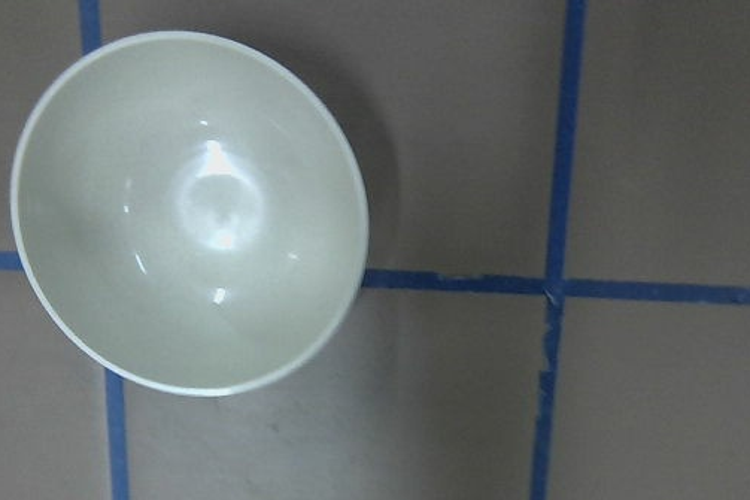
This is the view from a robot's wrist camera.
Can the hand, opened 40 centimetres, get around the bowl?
yes
